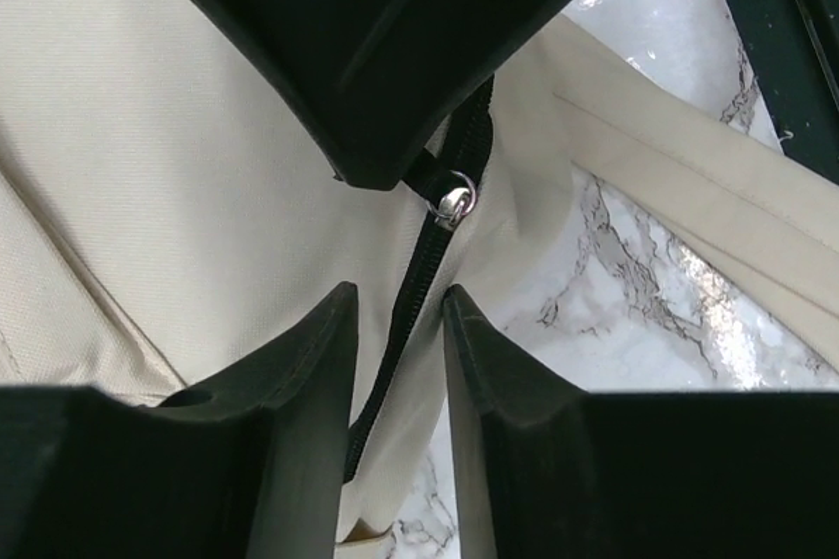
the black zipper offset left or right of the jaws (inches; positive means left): -0.4
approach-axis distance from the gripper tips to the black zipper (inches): 0.7
